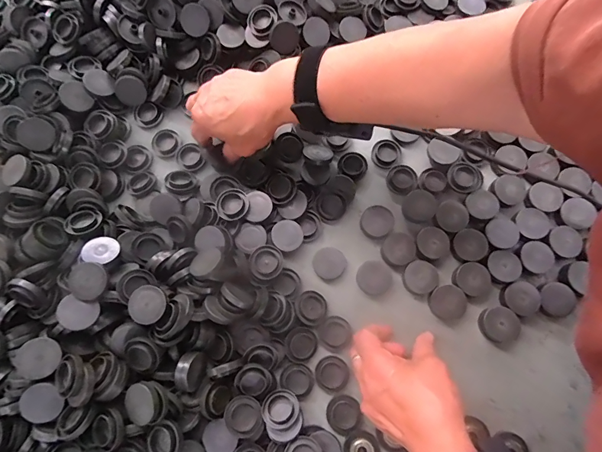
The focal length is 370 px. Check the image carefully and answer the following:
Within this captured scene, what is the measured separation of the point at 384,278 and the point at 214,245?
17.3cm

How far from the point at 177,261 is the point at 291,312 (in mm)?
121

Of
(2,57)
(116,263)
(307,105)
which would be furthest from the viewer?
(2,57)

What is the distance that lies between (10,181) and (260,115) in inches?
10.60

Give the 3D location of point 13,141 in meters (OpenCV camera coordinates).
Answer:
(-0.299, -0.088, 0.386)

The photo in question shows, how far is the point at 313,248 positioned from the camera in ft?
1.275

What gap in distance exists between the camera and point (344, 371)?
0.358 metres

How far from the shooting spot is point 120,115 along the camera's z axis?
0.428m

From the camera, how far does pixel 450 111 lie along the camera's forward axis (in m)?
0.259

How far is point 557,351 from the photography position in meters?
0.363

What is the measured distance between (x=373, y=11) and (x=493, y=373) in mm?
421

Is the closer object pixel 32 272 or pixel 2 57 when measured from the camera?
pixel 32 272

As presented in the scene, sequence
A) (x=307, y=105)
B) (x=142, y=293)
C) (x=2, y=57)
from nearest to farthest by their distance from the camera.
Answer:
(x=307, y=105), (x=142, y=293), (x=2, y=57)

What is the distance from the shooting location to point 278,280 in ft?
1.241

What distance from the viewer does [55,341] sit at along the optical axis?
0.323 m

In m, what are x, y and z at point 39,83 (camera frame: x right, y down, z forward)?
(-0.290, -0.158, 0.412)

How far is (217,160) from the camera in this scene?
0.389 m

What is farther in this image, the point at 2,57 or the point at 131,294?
the point at 2,57

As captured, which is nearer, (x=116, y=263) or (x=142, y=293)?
(x=142, y=293)

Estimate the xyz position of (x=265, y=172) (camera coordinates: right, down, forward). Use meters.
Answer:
(-0.038, -0.057, 0.396)

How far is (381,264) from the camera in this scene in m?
0.382

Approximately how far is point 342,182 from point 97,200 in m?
0.253

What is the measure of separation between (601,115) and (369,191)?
239mm
